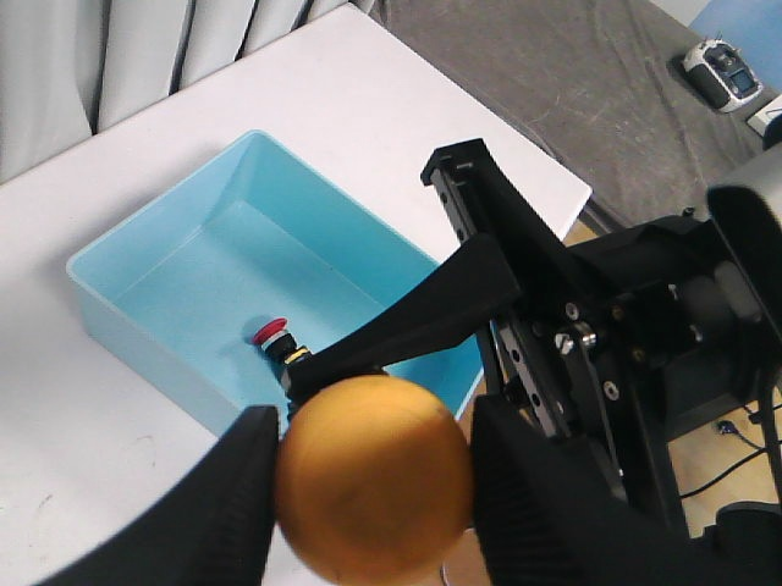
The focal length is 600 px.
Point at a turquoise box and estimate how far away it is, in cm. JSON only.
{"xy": [147, 252], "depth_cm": 54.5}
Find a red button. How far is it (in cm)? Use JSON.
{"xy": [273, 330], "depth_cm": 54.9}
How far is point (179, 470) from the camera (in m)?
0.491
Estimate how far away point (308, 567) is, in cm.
9.7
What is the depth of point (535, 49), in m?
1.117
